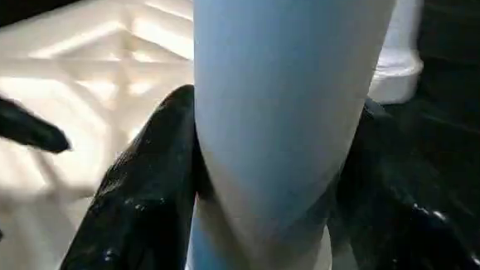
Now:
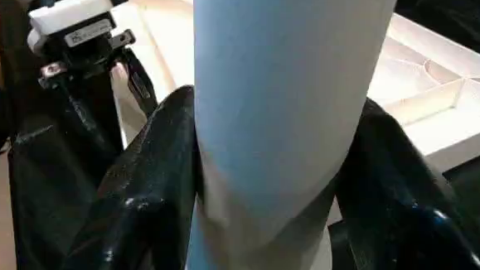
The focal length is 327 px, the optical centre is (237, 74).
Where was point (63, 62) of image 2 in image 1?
out of view
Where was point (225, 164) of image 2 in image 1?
moved
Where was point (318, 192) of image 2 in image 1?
on the gripper
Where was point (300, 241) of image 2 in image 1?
on the gripper
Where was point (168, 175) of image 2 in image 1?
on the gripper
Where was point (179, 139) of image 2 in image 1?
on the gripper
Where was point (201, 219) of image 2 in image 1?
on the gripper
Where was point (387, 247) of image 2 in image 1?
on the gripper
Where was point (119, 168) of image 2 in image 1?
on the gripper
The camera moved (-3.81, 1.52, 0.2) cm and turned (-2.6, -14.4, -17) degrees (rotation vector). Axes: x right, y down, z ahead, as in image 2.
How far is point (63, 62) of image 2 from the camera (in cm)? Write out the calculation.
Same point in image 1: out of view, so can't triangulate
Estimated depth ~ 29.7 cm
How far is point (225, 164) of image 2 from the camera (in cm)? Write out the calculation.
Same point in image 1: it moved, so can't triangulate
Estimated depth ~ 7.5 cm
